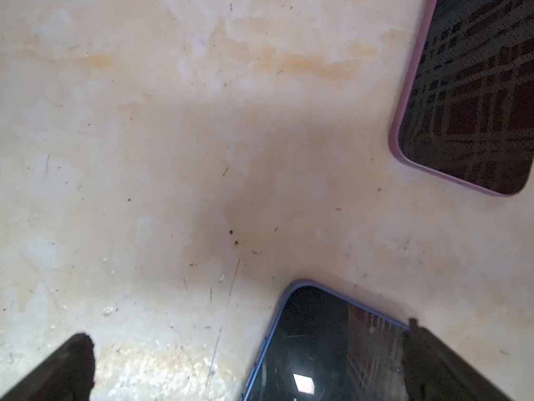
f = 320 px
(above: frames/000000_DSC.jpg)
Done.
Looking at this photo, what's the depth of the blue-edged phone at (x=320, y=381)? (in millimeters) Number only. 150
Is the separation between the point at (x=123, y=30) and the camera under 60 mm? no
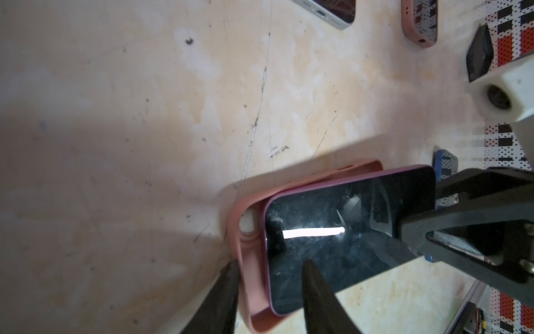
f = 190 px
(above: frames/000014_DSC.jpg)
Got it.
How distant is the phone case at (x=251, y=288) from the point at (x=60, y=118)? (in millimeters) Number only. 112
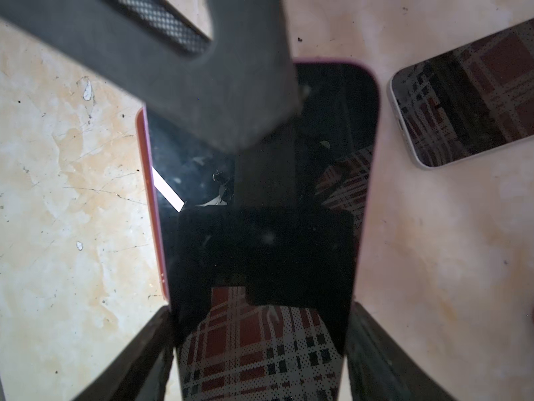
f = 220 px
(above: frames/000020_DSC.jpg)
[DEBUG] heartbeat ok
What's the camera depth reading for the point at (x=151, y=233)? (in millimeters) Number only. 180
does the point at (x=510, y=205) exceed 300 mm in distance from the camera no
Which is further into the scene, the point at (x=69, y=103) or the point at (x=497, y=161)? point at (x=69, y=103)
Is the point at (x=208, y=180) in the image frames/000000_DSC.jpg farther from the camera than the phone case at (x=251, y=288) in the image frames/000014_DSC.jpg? yes
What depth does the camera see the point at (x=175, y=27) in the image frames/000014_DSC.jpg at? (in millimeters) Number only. 87
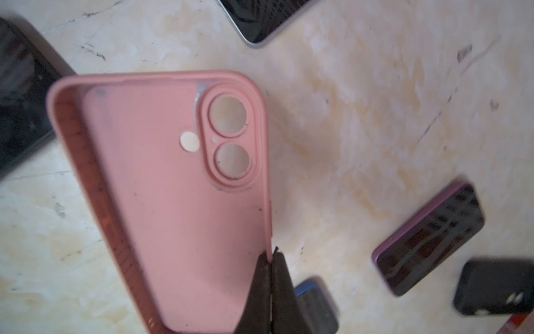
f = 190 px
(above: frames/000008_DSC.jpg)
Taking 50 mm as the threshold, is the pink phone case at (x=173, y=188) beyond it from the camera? yes
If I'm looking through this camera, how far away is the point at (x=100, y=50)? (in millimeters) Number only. 136
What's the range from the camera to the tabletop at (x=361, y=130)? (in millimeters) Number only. 188
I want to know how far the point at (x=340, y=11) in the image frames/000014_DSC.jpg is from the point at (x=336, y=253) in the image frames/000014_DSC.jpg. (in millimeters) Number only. 161
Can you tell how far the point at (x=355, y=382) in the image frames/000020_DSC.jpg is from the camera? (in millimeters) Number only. 79
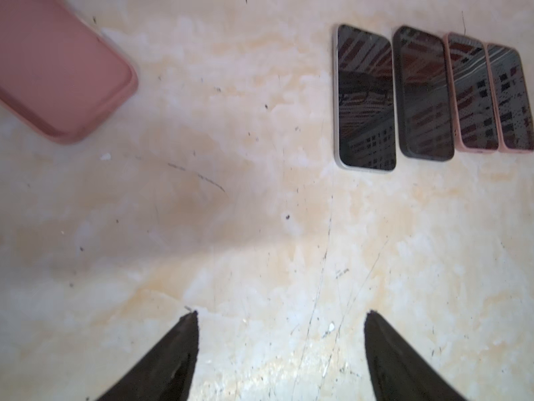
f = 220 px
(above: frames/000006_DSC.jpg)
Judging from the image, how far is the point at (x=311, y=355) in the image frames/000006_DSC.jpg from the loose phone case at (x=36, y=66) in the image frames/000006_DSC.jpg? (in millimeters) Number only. 288
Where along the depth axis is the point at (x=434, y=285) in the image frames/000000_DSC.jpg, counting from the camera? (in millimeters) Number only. 167
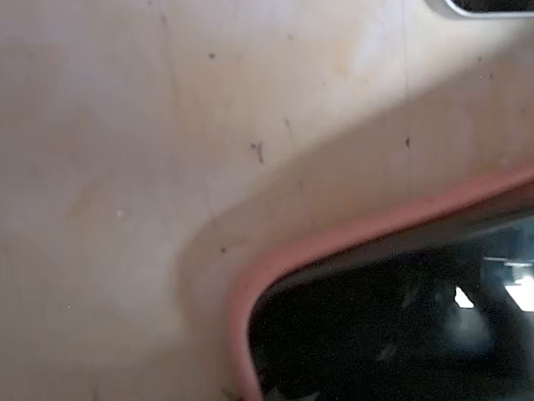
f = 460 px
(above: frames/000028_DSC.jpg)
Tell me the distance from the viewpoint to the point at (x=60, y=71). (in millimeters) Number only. 87
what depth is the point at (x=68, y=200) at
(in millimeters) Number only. 91
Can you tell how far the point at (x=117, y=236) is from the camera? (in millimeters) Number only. 94
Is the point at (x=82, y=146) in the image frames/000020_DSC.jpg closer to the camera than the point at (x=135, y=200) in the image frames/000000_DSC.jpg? no
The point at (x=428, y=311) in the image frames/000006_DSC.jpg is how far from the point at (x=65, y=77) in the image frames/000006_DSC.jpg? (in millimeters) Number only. 368
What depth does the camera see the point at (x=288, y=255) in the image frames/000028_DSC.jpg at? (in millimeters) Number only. 101
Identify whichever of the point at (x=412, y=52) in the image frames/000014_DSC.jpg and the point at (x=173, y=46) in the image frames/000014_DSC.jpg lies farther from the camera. point at (x=412, y=52) in the image frames/000014_DSC.jpg
